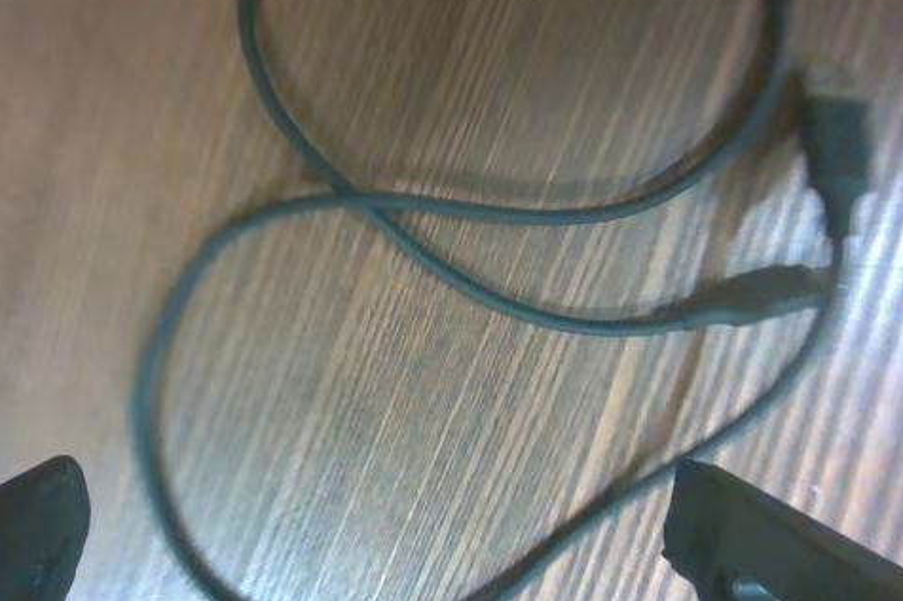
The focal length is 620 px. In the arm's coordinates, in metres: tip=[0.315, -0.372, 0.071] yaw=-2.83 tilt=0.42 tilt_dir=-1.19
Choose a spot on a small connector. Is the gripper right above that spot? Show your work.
Small connector: pixel (837, 137)
Going straight down, the gripper lands at: (395, 389)
Offset right in the image: about 0.113 m
Offset up in the image: about 0.069 m
Image right, in the arm's axes = (cos(yaw), sin(yaw)) = (cos(-2.83), sin(-2.83)) = (-0.952, -0.307)
Image up, in the arm's axes = (-sin(yaw), cos(yaw)) = (0.307, -0.952)
Move = offset right * image right + offset up * image up = 0.113 * (-0.952, -0.307) + 0.069 * (0.307, -0.952) = (-0.086, -0.100) m
New position = tip + move = (0.315, -0.372) + (-0.086, -0.100) = (0.229, -0.472) m
Length of the move = sqrt((-0.086)^2 + (-0.100)^2) = 0.132 m
Lined up (within 0.02 m)? 0.132 >= 0.02, so no
